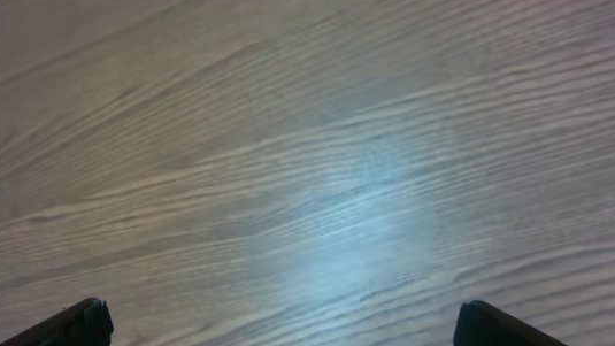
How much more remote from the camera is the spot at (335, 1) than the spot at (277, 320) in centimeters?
7.8cm
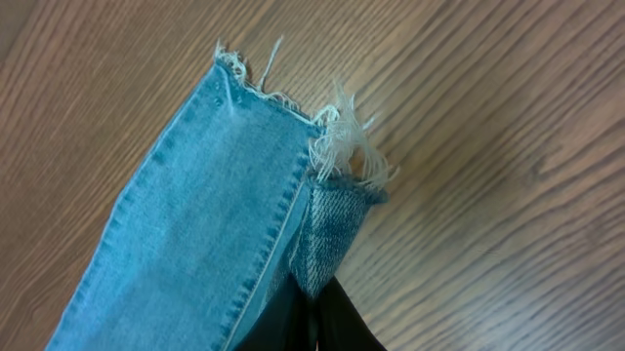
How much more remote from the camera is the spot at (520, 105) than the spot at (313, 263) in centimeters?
11.4cm
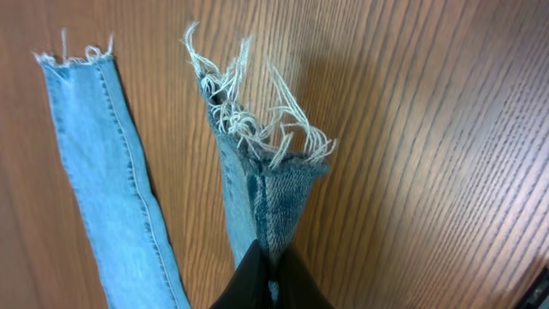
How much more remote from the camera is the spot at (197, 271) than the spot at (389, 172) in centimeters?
13.9cm
